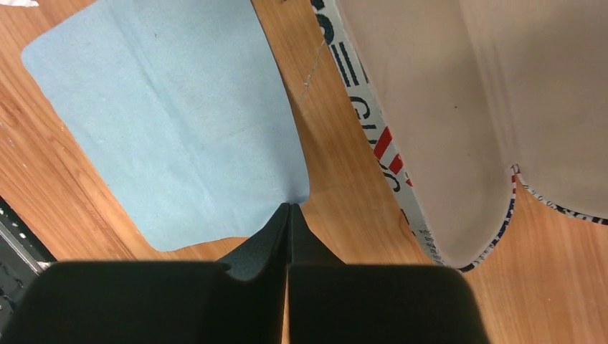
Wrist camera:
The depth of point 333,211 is 17.2 centimeters.
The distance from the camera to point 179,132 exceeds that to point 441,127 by 2.4 centimeters.
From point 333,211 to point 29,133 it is 19.3 centimeters.
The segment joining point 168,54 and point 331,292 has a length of 15.7 centimeters.
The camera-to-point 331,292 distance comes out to 3.2 centimeters.
